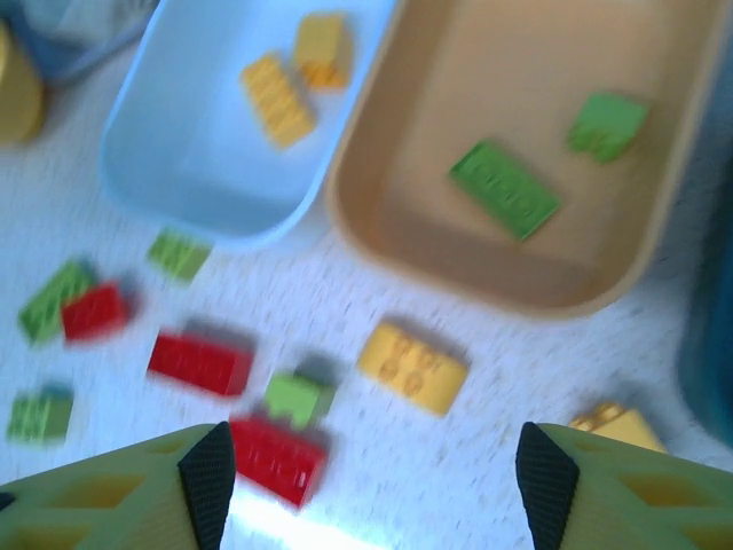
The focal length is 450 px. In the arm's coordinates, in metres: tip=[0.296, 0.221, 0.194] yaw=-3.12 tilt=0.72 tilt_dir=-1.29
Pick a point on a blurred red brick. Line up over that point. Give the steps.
Blurred red brick: at (275, 456)
Going straight down, the gripper lands at: (441, 408)
Offset right in the image: about -0.099 m
Offset up in the image: about -0.028 m
Image right, in the arm's axes = (cos(yaw), sin(yaw)) = (cos(-3.12), sin(-3.12)) = (-1.000, -0.022)
Image up, in the arm's axes = (-sin(yaw), cos(yaw)) = (0.022, -1.000)
Move = offset right * image right + offset up * image up = -0.099 * (-1.000, -0.022) + (-0.028) * (0.022, -1.000) = (0.098, 0.030) m
Target = tip + move = (0.296, 0.221) + (0.098, 0.030) = (0.394, 0.251) m
Length of the move = sqrt(0.098^2 + 0.030^2) = 0.102 m
Lined up already (within 0.02 m)? 0.102 >= 0.02, so no
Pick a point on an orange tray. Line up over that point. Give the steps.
Orange tray: at (493, 69)
Going straight down, the gripper lands at: (441, 408)
Offset right in the image: about 0.045 m
Offset up in the image: about 0.219 m
Image right, in the arm's axes = (cos(yaw), sin(yaw)) = (cos(-3.12), sin(-3.12)) = (-1.000, -0.022)
Image up, in the arm's axes = (-sin(yaw), cos(yaw)) = (0.022, -1.000)
Move = offset right * image right + offset up * image up = 0.045 * (-1.000, -0.022) + 0.219 * (0.022, -1.000) = (-0.040, -0.220) m
Target = tip + move = (0.296, 0.221) + (-0.040, -0.220) = (0.256, 0.001) m
Length of the move = sqrt((-0.040)^2 + (-0.220)^2) = 0.224 m
Lined up already (within 0.02 m)? 0.224 >= 0.02, so no
